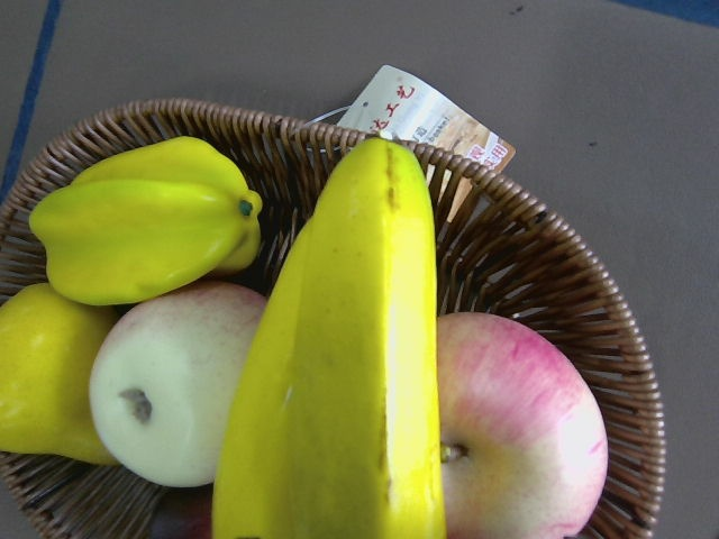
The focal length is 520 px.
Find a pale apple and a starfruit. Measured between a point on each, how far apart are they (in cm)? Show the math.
Pale apple: pixel (170, 393), depth ≈ 18.6 cm
Starfruit: pixel (147, 219), depth ≈ 19.5 cm
Difference across the image ≈ 6.4 cm
Depth difference = 19.5 - 18.6 = 0.9 cm
Total distance = √(difference across the image² + depth difference²) = √(6.4² + 0.9²) = 6.5 cm
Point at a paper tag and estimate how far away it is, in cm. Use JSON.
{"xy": [427, 118], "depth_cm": 22.5}
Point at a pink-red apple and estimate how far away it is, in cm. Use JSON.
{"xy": [528, 427], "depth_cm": 15.0}
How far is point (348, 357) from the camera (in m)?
0.137
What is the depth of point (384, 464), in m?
0.129
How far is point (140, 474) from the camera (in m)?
0.199
